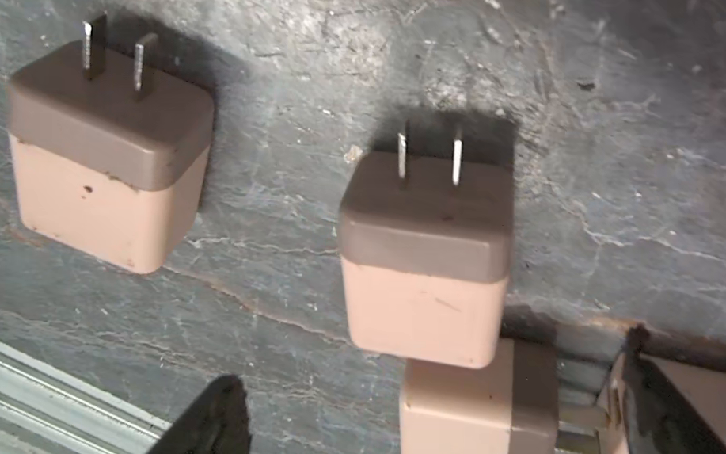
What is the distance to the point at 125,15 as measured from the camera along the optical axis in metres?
0.141

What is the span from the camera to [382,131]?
0.141 m

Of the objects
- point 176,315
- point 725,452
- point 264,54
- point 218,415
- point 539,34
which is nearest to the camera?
point 725,452

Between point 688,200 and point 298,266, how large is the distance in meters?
0.115

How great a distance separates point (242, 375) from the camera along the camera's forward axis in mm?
219

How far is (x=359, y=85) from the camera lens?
5.31 inches

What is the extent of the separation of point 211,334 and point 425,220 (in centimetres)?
11.4

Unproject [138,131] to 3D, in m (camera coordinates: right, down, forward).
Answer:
(-0.052, -0.022, 0.130)

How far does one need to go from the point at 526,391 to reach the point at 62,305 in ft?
0.559

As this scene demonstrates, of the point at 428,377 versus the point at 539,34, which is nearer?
the point at 539,34

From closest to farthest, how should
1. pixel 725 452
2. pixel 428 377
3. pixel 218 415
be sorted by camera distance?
pixel 725 452 < pixel 218 415 < pixel 428 377

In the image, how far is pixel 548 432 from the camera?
153 millimetres

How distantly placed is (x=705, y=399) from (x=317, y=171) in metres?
0.124

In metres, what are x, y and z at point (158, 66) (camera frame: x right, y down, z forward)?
(-0.055, -0.041, 0.147)

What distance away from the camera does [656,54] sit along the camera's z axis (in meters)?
0.110

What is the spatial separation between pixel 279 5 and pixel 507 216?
0.240ft

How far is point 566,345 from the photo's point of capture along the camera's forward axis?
17.0 cm

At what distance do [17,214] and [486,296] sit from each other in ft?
0.532

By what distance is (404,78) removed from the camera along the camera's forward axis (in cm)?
13.0

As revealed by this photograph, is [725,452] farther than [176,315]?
No

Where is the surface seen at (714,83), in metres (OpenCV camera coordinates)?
(0.081, -0.030, 0.110)

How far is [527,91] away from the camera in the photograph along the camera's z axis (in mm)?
123

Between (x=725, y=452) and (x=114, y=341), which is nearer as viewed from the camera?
(x=725, y=452)
